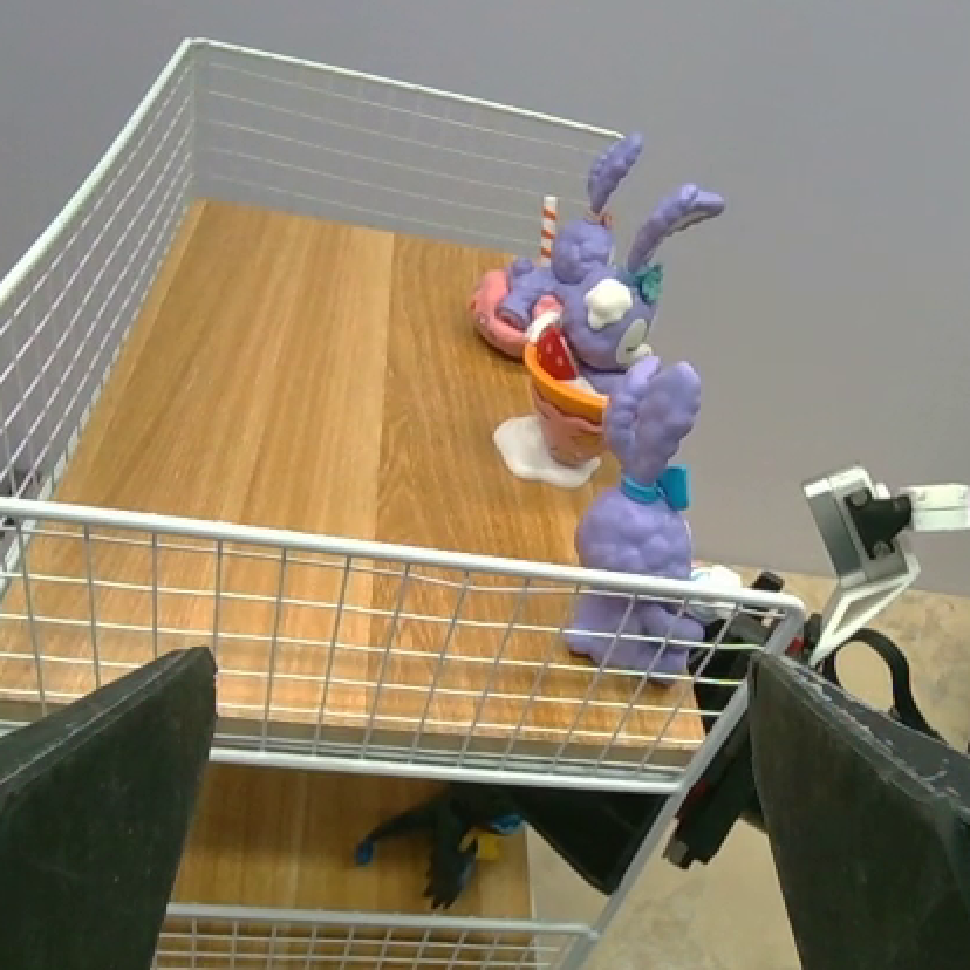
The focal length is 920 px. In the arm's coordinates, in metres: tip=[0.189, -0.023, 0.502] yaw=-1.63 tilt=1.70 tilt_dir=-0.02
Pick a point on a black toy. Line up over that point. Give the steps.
Black toy: at (446, 844)
Where the gripper would land: (400, 910)
Offset right in the image: about 0.030 m
Offset up in the image: about 0.098 m
Image right, in the arm's axes = (cos(yaw), sin(yaw)) = (cos(-1.63), sin(-1.63)) = (-0.059, -0.998)
Image up, in the arm's axes = (-sin(yaw), cos(yaw)) = (0.998, -0.059)
Move = offset right * image right + offset up * image up = 0.030 * (-0.059, -0.998) + 0.098 * (0.998, -0.059) = (0.096, -0.036) m
Target = tip + move = (0.189, -0.023) + (0.096, -0.036) = (0.285, -0.059) m
Length of the move = sqrt(0.096^2 + (-0.036)^2) = 0.103 m
Lined up already (within 0.02 m)? 0.103 >= 0.02, so no
